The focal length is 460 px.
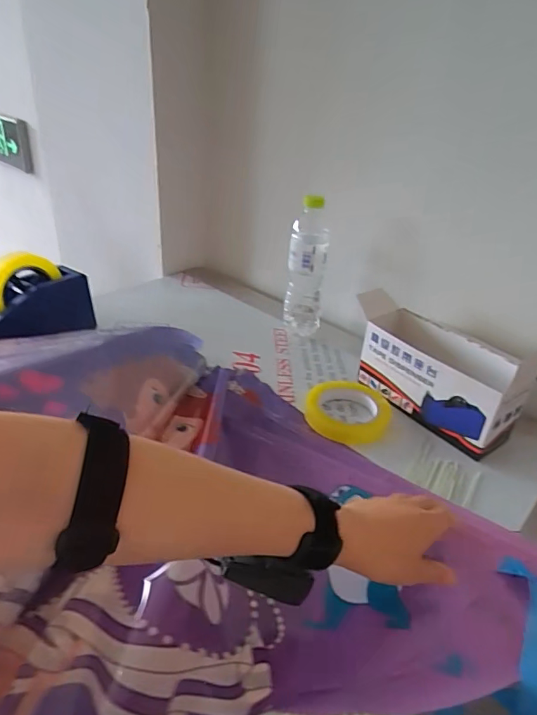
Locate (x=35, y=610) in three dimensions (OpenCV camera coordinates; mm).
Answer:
(-187, 205, 371)

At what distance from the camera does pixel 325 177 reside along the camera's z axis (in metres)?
0.66

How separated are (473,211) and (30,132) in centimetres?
133.4

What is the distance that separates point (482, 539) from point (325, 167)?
0.49 m

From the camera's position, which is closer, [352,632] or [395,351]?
[352,632]

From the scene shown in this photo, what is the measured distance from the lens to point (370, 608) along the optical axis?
1.273 ft

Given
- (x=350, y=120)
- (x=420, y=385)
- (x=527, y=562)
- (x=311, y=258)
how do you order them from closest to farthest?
(x=527, y=562)
(x=350, y=120)
(x=420, y=385)
(x=311, y=258)

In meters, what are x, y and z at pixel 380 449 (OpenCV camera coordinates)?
(0.149, 0.123, 0.606)

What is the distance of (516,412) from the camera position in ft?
1.87

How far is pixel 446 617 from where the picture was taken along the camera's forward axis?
389 millimetres

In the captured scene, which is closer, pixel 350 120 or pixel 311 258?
pixel 350 120

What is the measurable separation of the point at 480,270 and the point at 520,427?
33.5cm

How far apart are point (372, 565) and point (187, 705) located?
159 mm

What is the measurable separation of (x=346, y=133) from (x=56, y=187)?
4.680 feet

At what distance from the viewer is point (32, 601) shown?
0.36m

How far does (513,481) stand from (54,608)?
491mm

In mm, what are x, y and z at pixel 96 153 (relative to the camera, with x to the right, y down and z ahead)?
(-523, -620, 1455)

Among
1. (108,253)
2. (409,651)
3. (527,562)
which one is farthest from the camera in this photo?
(108,253)

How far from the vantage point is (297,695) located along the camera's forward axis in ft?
1.08

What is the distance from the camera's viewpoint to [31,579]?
365mm

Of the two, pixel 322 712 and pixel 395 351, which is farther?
pixel 395 351

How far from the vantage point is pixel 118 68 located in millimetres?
1152

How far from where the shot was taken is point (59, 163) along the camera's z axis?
1627 millimetres
